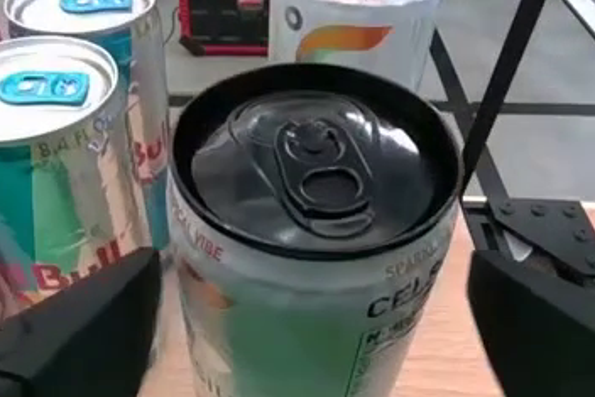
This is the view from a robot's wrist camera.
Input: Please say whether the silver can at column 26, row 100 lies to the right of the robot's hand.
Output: No.
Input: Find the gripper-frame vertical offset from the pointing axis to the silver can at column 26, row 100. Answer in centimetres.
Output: 2.4 centimetres up.
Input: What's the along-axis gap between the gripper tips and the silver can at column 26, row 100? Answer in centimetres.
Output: Around 4.9 centimetres.
